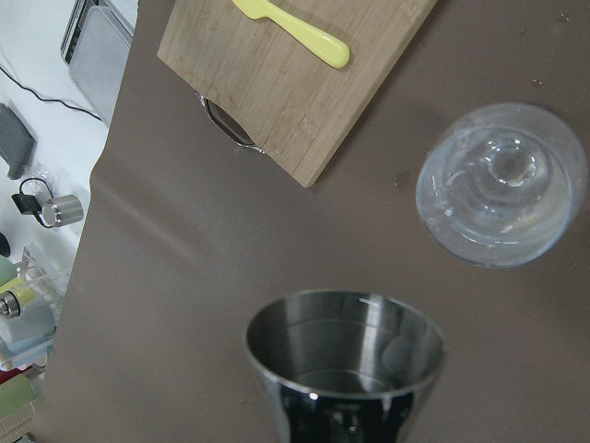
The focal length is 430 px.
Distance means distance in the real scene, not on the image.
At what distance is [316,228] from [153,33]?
301 millimetres

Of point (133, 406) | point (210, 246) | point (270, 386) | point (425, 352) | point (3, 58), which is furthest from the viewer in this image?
point (3, 58)

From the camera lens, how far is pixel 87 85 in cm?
69.8

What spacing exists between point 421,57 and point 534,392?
0.319 metres

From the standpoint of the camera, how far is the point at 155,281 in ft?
2.089

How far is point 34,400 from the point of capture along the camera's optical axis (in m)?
1.026

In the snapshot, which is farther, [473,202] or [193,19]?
[193,19]

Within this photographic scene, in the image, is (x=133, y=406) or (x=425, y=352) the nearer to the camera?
(x=425, y=352)

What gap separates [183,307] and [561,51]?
0.532 meters

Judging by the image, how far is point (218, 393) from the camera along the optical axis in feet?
2.075

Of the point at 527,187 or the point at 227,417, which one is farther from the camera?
the point at 227,417

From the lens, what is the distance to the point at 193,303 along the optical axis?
0.606m

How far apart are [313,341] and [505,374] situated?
248 millimetres

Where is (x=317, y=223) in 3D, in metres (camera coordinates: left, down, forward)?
(-0.024, 0.000, 0.464)

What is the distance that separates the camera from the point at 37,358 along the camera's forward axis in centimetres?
93.3

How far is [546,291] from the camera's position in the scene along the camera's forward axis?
36.5 centimetres

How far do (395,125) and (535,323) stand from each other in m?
0.214

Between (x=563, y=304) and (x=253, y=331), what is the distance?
0.277 m

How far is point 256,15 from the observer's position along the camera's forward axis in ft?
1.343

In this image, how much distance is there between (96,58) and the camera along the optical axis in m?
0.669

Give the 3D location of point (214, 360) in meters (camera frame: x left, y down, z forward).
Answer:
(0.117, 0.196, 0.616)

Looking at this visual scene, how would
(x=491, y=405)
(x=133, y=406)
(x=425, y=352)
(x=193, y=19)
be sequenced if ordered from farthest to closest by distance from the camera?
(x=133, y=406)
(x=193, y=19)
(x=491, y=405)
(x=425, y=352)

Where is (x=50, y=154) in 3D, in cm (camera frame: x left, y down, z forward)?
(49.7, -14.0, 86.6)
